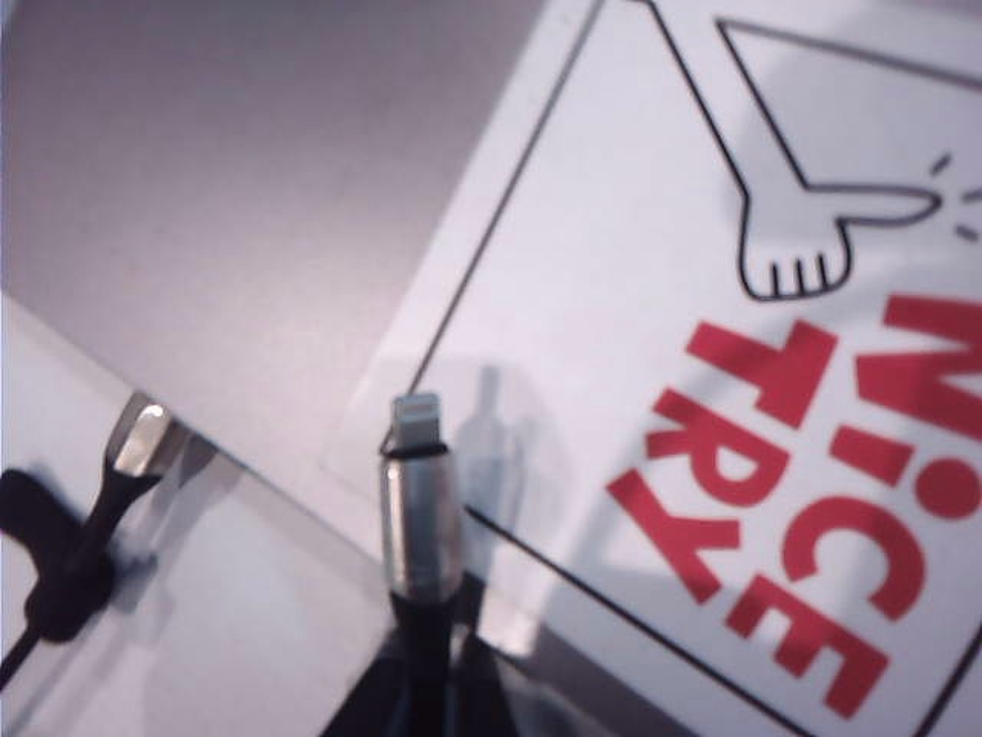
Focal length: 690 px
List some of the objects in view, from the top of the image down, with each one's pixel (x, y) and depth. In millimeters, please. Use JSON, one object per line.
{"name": "silver laptop", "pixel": [227, 206], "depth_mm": 125}
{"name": "black USB cable", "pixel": [421, 504], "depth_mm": 87}
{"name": "black USB cable", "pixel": [75, 579], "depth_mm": 137}

